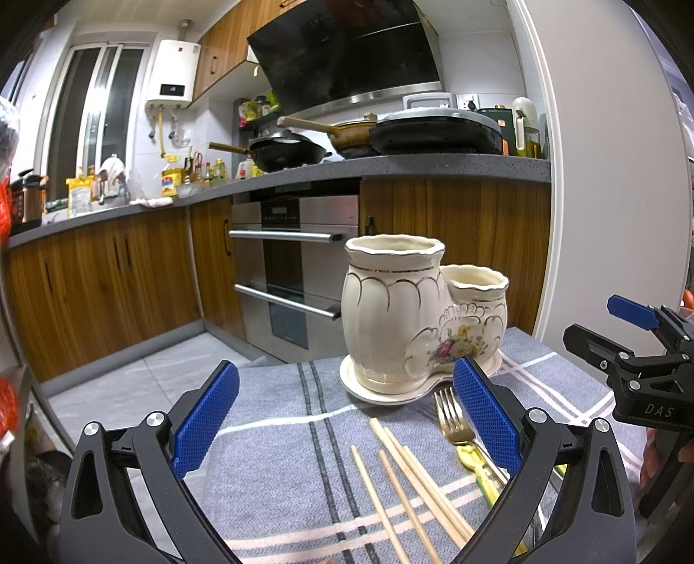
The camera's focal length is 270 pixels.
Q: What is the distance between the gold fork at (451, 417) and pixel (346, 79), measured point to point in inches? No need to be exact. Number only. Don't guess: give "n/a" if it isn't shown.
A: 48
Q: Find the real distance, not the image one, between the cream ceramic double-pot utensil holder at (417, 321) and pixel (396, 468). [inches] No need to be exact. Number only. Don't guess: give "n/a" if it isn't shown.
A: 5
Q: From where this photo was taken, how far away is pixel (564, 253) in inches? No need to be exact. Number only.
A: 12
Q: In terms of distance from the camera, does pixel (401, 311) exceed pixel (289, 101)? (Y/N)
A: N
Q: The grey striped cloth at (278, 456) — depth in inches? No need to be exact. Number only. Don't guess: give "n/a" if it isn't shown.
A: 7
